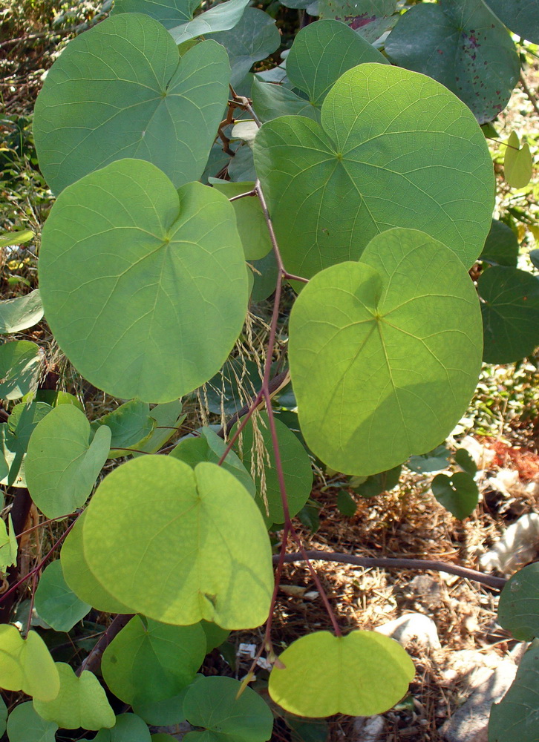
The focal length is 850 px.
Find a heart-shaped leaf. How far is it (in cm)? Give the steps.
Position in the image: (384, 352)
Endpoints: (344, 472), (425, 234)
Size in pixels = sqrt((425 - 344)**2 + (472 - 234)**2) = 251 px
Real size ~ 9.8 cm
Depth = focal length * real size / size in pixels = 850 * 9.8 / 251 = 33.2 cm
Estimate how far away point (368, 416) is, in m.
0.333
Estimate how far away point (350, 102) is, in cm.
36.4
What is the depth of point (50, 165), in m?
0.372
